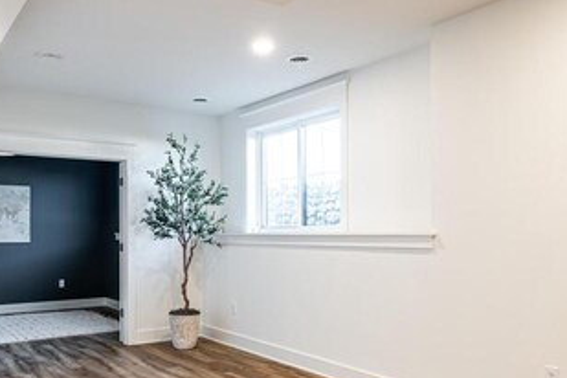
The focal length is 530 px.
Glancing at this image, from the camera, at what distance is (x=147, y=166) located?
5.60m

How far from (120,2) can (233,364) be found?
308 centimetres

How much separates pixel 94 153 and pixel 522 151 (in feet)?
12.8

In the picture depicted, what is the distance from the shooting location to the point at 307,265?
4.59m

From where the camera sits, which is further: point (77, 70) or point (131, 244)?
point (131, 244)

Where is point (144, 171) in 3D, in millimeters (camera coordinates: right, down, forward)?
(-1486, -169, 5565)

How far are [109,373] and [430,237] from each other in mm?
2802

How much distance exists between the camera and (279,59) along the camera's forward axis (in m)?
4.14

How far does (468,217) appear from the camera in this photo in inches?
129

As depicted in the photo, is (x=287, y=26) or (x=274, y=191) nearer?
(x=287, y=26)

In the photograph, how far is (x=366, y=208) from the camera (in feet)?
14.0

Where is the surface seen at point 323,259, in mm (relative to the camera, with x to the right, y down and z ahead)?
(319, 598, 4417)

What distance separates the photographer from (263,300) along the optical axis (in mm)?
5040

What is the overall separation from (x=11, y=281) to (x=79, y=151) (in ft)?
10.8

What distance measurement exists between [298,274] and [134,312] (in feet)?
6.25

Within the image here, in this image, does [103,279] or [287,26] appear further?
[103,279]

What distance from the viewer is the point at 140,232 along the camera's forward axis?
5.49 m

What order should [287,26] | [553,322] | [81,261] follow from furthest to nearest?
[81,261], [287,26], [553,322]

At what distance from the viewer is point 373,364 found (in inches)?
152

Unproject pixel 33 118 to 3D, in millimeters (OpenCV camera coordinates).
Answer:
(-2365, -653, 4955)

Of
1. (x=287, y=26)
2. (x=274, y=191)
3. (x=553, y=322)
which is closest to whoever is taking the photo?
(x=553, y=322)

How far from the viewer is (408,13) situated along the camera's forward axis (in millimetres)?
3338

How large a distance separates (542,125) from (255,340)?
320 cm
